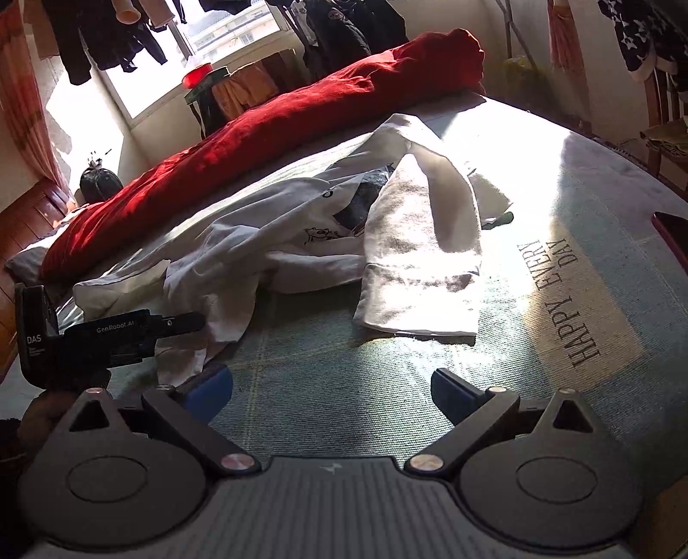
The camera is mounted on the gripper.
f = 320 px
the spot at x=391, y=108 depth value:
689 mm
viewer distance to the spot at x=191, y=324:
282 mm
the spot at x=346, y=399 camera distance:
210 mm
